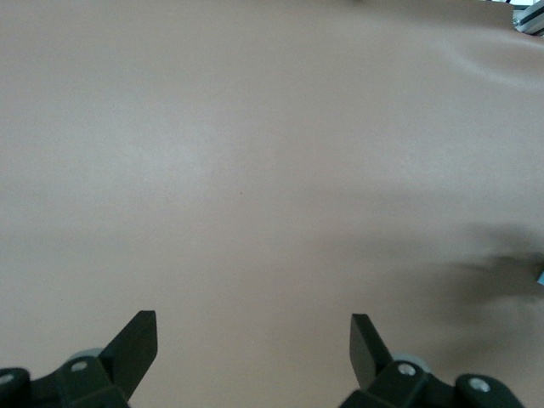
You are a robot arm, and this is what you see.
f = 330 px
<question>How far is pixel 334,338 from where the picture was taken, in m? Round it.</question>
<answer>Around 0.60 m.</answer>
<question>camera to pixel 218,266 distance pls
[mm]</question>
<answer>Around 587 mm.</answer>
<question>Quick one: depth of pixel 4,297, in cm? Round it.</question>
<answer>Around 59 cm.</answer>
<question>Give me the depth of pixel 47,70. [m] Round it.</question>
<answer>Around 0.56 m.</answer>
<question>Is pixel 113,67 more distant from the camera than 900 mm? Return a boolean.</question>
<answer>False</answer>
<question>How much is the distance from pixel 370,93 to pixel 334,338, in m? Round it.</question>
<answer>Around 0.44 m.</answer>
